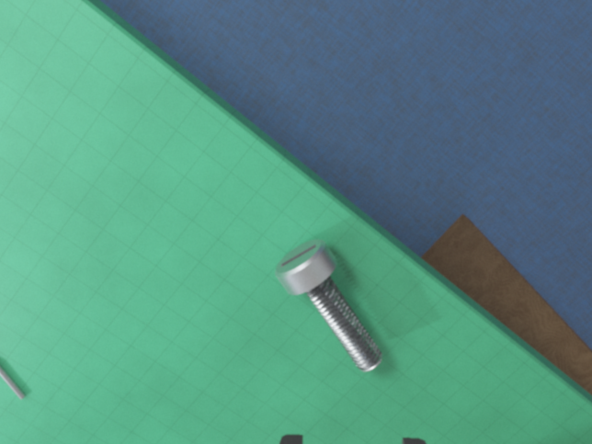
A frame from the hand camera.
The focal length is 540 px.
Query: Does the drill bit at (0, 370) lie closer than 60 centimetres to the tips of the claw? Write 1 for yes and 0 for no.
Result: 1
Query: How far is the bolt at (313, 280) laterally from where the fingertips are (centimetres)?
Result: 1.3 centimetres left
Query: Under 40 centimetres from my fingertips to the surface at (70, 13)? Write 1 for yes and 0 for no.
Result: 1
